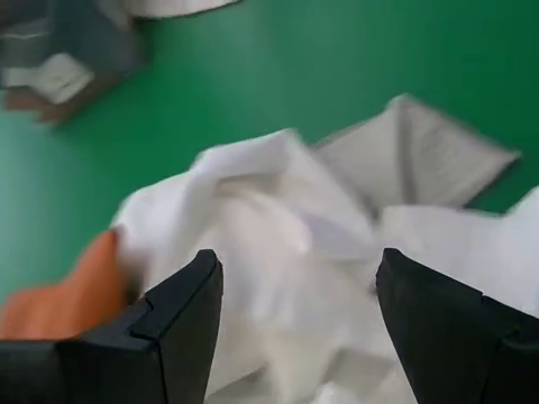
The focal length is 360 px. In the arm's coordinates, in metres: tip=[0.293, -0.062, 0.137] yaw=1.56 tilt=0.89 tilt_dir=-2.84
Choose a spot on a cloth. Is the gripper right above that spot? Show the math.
Cloth: pixel (535, 256)
Spot straight below the gripper: (340, 312)
Offset right in the picture ≈ 0.081 m
Offset up in the picture ≈ 0.016 m
Picture right, in the arm's axes = (cos(yaw), sin(yaw)) = (cos(1.56), sin(1.56)) = (0.011, 1.000)
Picture up, in the arm's axes = (-sin(yaw), cos(yaw)) = (-1.000, 0.011)
Move = offset right × picture right + offset up × picture up = 0.081 × (0.011, 1.000) + 0.016 × (-1.000, 0.011) = (-0.015, 0.081) m
New position = tip + move = (0.293, -0.062) + (-0.015, 0.081) = (0.278, 0.019) m
Length of the move = √((-0.015)² + 0.081²) = 0.082 m
Lined up (within 0.02 m)? 0.082 ≥ 0.02, so no
